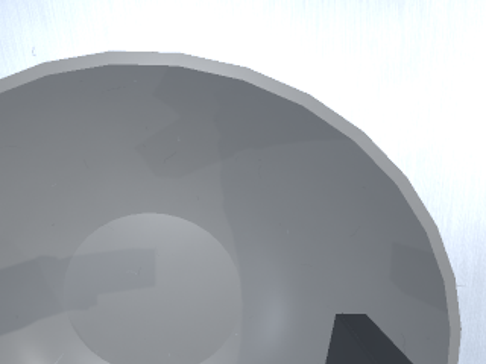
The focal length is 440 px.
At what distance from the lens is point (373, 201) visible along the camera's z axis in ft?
0.47

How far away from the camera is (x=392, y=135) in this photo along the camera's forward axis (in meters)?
0.19

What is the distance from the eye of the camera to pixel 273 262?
18.8cm

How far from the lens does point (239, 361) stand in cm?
19.8

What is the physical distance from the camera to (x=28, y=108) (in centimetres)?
12.4

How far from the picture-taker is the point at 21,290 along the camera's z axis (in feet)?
0.57

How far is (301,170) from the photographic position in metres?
0.15
